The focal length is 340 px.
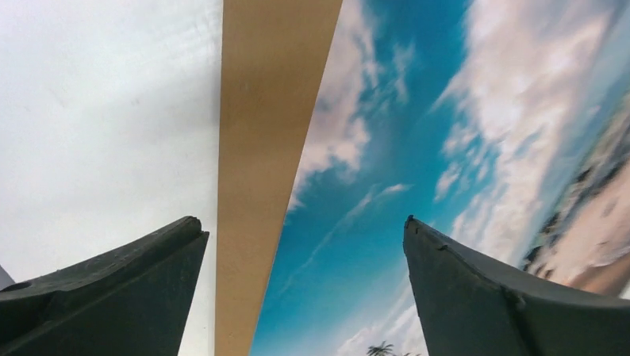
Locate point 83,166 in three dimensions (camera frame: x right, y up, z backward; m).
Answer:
(-0.143, 0.007, -0.210)

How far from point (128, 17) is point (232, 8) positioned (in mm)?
55

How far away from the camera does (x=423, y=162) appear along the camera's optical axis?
23.0 centimetres

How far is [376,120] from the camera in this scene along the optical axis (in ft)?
0.706

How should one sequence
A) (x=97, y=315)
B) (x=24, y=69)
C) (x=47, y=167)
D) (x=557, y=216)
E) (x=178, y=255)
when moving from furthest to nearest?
(x=557, y=216)
(x=47, y=167)
(x=24, y=69)
(x=178, y=255)
(x=97, y=315)

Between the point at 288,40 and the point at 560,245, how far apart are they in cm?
26.2

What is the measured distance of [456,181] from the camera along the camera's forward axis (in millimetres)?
239

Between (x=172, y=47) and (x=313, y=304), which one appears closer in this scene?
(x=172, y=47)

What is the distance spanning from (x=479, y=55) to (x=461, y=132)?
0.047m

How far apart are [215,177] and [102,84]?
82mm

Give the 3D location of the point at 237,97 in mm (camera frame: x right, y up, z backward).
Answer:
(-45, 47, -202)

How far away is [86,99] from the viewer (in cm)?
19.5

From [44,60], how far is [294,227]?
17.5 cm

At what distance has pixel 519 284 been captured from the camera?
3.01 inches

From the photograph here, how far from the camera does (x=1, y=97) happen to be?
19.1 cm

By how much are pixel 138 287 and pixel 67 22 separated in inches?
6.41

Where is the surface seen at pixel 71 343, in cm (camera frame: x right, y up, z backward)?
(-5.0, -3.4, -6.9)

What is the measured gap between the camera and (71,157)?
20.8 centimetres

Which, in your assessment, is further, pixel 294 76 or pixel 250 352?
pixel 250 352

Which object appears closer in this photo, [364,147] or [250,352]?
[364,147]

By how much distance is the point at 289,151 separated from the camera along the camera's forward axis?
218 millimetres

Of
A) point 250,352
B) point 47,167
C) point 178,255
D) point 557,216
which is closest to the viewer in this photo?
point 178,255

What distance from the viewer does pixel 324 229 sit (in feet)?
0.797
